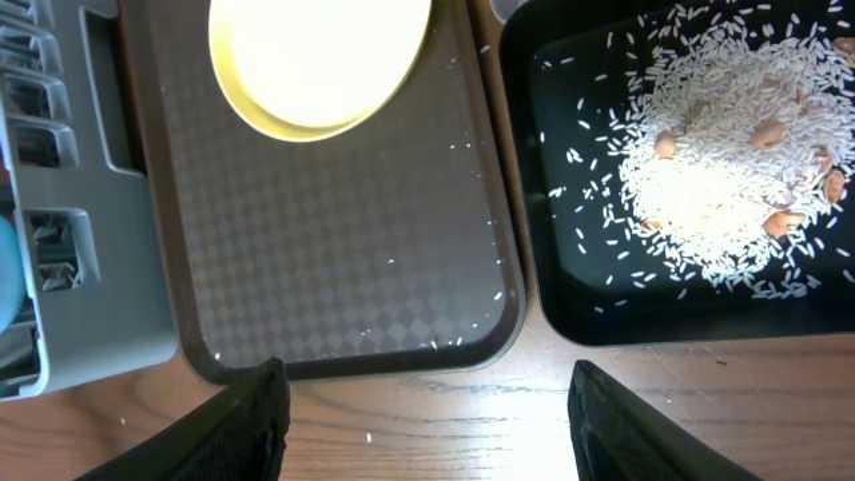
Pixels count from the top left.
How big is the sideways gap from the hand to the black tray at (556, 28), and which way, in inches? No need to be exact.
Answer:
Right: 3 in
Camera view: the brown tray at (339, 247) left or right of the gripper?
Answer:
Left
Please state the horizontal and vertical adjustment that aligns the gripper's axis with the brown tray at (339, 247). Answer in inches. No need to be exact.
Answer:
Left: 2 in / down: 3 in
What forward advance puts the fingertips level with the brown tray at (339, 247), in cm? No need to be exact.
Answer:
22 cm
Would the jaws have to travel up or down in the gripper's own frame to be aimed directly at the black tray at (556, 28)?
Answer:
Up
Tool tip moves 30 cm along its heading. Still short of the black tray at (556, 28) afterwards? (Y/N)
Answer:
N
